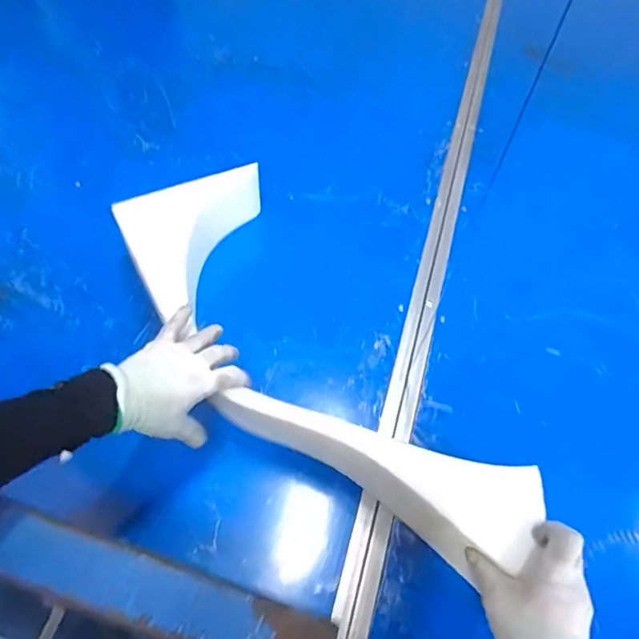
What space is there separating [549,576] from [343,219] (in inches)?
25.04

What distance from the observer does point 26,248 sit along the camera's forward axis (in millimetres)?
808

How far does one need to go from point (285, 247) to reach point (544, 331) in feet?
1.427

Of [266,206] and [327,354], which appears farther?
[266,206]

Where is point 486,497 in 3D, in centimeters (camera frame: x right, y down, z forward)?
(17.1, 18.3, 50.6)

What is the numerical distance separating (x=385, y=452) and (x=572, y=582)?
0.203 meters

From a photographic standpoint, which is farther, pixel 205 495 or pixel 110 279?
pixel 110 279

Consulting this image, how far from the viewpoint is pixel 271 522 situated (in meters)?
0.572

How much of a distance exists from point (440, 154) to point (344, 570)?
2.648 feet

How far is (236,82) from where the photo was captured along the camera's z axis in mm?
1168

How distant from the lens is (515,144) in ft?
3.516

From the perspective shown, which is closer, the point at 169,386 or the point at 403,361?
the point at 169,386

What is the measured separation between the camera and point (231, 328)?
2.373 feet

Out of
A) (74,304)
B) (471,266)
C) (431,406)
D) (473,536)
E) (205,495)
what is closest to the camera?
(473,536)

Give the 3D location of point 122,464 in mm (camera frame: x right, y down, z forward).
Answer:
(-231, 170, 579)

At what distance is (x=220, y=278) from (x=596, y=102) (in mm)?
1073

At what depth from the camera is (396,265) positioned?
829mm

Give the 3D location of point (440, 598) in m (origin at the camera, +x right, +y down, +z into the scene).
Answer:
(0.131, 0.303, 0.536)

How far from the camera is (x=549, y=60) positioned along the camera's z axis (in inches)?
53.01

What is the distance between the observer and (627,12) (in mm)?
1494

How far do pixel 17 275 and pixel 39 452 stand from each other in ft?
1.521

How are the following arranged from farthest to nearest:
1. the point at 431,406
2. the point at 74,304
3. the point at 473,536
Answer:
the point at 74,304 > the point at 431,406 > the point at 473,536

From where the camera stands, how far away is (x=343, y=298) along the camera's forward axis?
30.95 inches
